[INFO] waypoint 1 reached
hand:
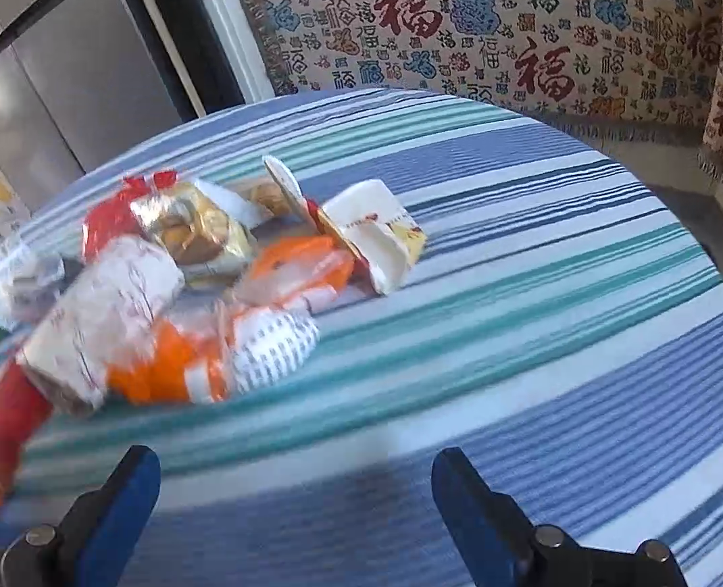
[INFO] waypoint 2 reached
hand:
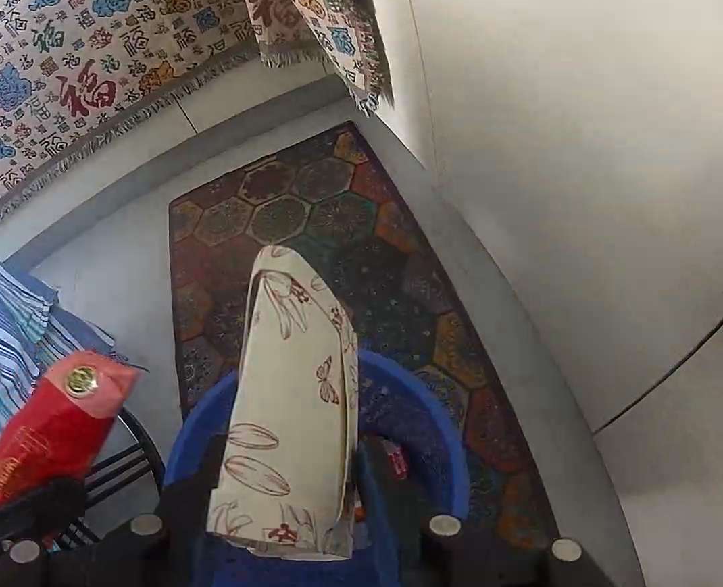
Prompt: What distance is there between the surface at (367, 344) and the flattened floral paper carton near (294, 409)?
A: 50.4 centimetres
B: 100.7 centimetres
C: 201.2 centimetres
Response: A

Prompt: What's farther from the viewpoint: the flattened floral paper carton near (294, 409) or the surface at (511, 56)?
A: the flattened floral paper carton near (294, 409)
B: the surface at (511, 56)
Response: B

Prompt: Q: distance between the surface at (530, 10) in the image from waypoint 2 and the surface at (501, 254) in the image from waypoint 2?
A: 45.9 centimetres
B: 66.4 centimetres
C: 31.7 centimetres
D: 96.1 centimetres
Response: C

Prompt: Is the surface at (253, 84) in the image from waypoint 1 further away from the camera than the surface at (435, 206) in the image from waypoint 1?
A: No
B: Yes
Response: B

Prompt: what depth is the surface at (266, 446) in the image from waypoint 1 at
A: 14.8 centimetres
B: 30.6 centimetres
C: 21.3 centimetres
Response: A

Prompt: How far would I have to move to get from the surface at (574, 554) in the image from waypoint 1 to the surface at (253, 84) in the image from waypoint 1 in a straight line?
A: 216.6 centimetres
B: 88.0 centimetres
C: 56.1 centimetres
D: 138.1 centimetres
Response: B

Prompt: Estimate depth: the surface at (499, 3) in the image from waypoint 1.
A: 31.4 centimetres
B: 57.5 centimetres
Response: B

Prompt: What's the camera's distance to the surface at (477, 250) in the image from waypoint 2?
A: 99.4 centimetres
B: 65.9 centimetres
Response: B

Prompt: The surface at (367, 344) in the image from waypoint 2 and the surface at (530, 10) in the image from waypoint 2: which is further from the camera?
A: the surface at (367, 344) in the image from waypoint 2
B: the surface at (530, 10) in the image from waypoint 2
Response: A

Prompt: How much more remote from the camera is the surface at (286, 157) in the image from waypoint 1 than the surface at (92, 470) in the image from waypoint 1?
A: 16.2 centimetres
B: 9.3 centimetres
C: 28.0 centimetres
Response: A

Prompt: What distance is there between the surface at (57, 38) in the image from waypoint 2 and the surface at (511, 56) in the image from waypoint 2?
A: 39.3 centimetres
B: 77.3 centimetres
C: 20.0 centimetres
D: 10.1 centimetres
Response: B

